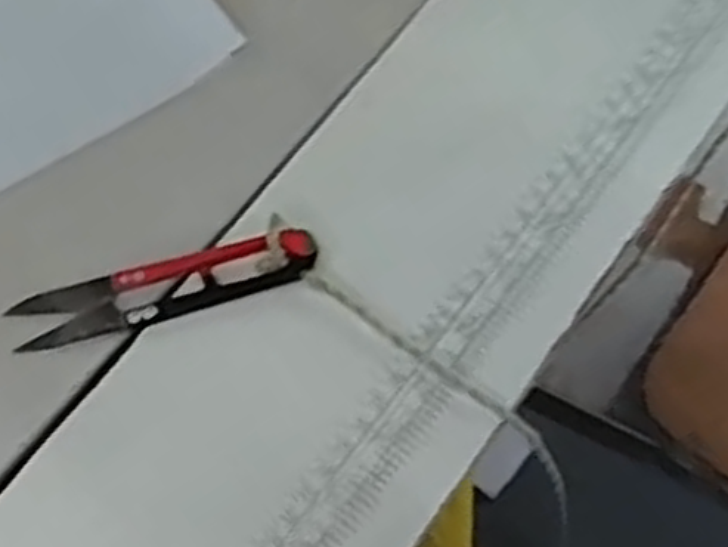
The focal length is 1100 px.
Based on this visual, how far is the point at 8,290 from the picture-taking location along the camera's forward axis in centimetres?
35.5

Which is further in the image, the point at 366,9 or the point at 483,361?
the point at 366,9

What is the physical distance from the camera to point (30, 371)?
0.34 meters

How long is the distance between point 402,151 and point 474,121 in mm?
31

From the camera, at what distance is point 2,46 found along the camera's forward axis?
366 millimetres

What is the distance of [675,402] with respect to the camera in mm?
620

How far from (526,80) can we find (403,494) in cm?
16.7

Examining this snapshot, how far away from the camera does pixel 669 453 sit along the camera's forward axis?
2.098ft

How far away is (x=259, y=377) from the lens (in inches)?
13.91

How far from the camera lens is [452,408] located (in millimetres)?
362

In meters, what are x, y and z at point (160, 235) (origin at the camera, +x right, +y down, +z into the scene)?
(-0.071, -0.013, 0.372)

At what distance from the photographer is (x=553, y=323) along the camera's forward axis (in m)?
0.38

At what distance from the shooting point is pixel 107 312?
0.35m

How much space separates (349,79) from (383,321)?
0.327 feet

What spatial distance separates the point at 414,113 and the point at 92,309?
13.9cm

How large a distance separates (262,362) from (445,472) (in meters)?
0.07

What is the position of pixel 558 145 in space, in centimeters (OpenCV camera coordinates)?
(6.6, -4.4, 41.8)

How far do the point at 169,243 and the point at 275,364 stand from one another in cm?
5.7

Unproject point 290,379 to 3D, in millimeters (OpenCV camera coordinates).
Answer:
(-25, 35, 356)

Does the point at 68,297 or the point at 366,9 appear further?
the point at 366,9
